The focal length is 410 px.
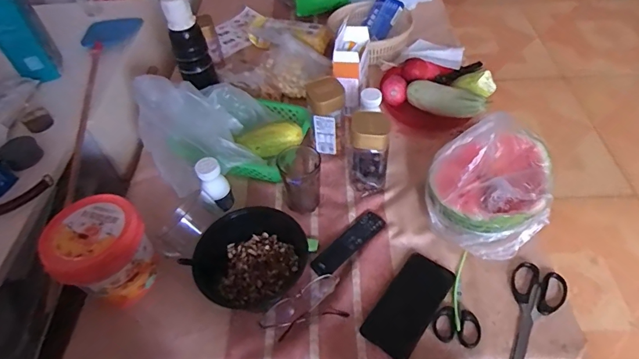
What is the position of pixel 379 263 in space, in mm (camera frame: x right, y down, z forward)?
(97, 135, 665)

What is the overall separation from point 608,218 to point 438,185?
83.8cm

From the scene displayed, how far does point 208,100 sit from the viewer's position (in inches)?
31.04

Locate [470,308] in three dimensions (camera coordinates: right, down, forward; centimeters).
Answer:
(22.3, 18.9, 61.0)

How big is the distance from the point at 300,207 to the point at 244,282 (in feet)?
0.527

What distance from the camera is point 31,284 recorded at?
2.231 ft

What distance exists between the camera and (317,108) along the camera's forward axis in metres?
0.745

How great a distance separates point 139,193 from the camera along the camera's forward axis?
2.657ft

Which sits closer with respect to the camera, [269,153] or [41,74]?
[269,153]

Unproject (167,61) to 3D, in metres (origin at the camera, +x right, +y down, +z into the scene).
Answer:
(-0.393, -0.305, 1.068)

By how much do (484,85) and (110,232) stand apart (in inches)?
28.04

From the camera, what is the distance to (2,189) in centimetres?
69.0

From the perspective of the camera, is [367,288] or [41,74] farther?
[41,74]

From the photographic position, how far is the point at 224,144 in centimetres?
70.9

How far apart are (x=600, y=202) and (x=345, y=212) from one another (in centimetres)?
90.8

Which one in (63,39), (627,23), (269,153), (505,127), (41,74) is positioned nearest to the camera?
(505,127)

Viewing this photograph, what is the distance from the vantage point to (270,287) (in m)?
0.618

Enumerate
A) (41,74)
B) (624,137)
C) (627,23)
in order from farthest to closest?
(627,23)
(624,137)
(41,74)

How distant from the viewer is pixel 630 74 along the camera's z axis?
1547 mm

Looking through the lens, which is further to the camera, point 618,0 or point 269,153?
point 618,0

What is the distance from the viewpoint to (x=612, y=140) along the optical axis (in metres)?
1.366

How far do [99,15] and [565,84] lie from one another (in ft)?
5.033

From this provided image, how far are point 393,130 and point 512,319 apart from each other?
406 mm
